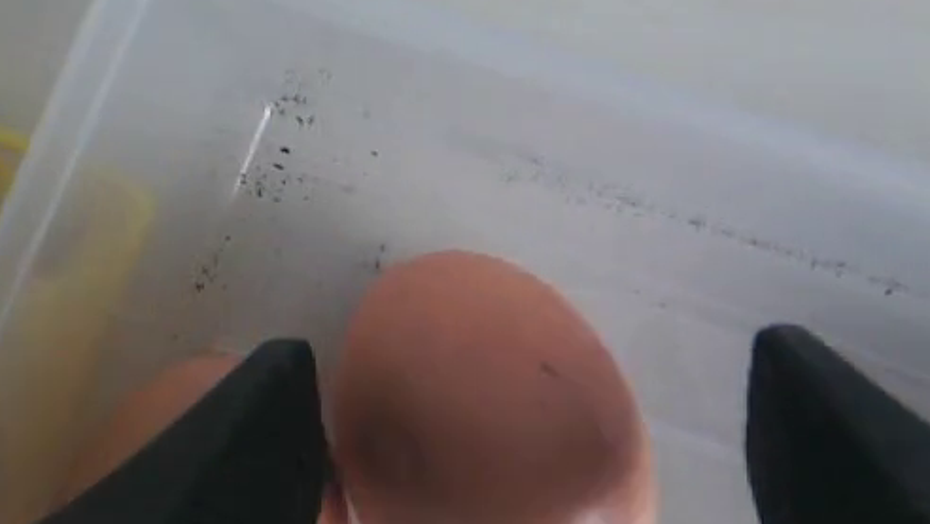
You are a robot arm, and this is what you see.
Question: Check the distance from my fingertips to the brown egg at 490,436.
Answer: 0.006 m.

